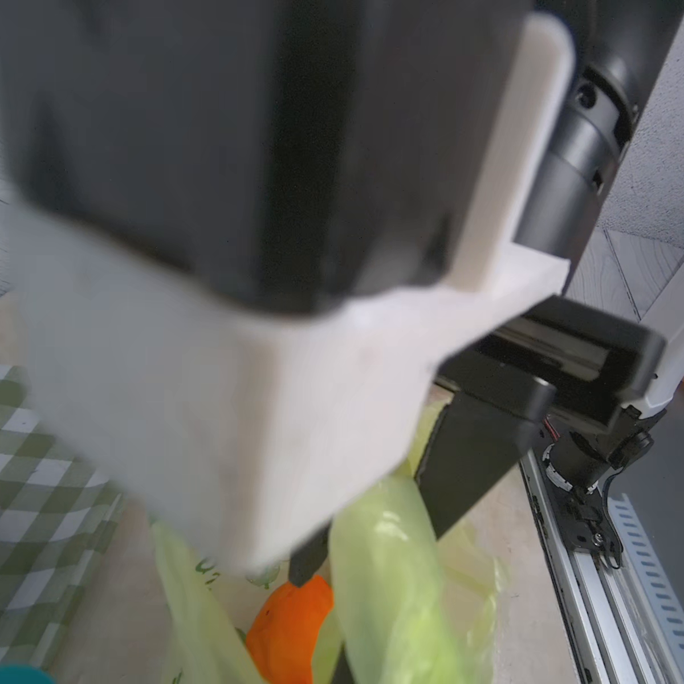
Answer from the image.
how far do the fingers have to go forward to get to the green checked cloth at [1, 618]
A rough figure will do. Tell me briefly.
I'd say 97 millimeters.
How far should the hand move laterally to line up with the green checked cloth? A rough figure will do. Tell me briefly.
258 millimeters left, more or less.
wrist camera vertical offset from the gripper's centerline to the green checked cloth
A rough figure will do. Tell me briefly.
Nudge it 175 millimeters down.
